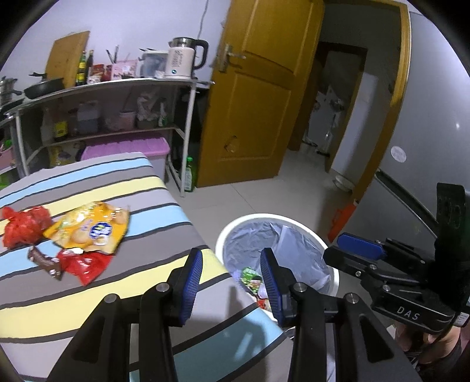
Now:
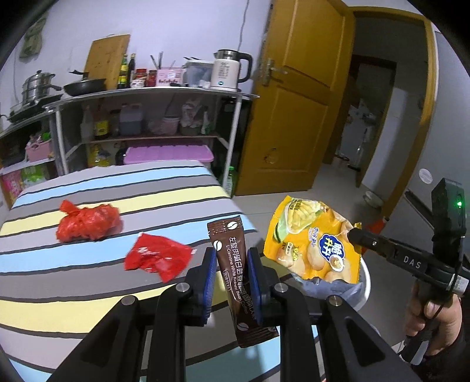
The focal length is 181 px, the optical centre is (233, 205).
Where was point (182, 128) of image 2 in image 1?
[139, 122]
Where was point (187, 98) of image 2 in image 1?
[142, 90]
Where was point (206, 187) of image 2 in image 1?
[140, 179]
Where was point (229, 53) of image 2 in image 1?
[184, 40]
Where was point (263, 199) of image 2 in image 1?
[226, 189]
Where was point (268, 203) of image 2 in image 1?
[230, 193]
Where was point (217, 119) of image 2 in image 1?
[175, 110]
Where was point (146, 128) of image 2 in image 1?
[103, 125]
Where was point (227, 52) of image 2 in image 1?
[182, 40]
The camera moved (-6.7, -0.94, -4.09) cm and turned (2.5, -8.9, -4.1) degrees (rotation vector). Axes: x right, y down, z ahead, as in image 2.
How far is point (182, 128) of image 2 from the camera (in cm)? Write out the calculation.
In image 1: (139, 122)
Lens distortion: too large to triangulate
Estimated depth ≈ 110.0 cm
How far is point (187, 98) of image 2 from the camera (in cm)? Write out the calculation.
In image 1: (142, 90)
Lens distortion: too large to triangulate
Estimated depth ≈ 92.7 cm
